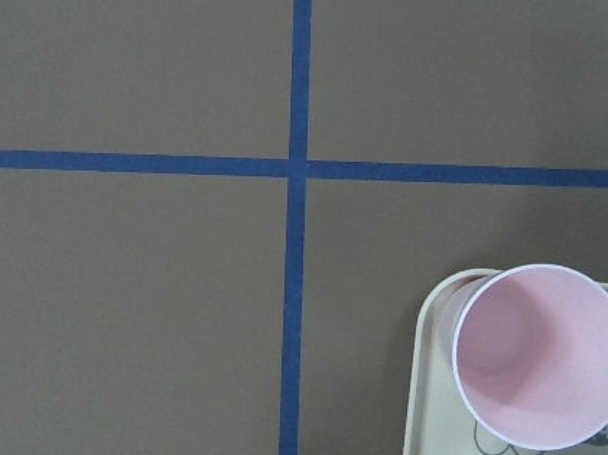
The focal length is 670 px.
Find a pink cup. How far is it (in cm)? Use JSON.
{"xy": [542, 354], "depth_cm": 35.1}
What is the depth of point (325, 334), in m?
0.359
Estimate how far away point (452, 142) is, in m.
0.370
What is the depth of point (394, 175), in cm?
36.8
